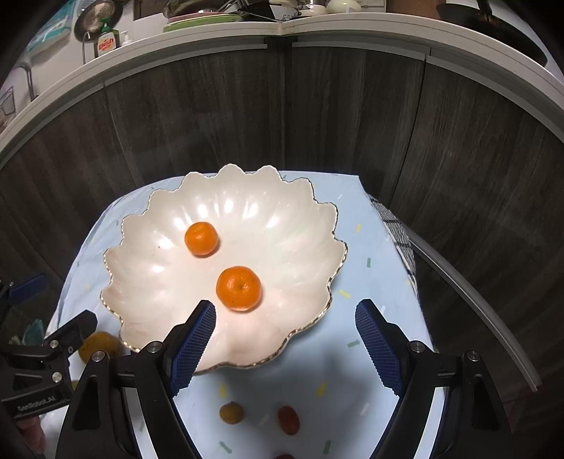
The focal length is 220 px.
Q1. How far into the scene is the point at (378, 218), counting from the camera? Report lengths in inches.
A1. 12.4 in

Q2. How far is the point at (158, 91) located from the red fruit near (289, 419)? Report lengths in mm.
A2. 589 mm

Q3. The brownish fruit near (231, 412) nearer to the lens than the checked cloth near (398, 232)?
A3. Yes

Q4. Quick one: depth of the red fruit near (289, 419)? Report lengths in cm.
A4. 14.6 cm

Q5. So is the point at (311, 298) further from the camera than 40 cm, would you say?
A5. No

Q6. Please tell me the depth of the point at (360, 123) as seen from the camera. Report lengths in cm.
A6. 36.0 cm

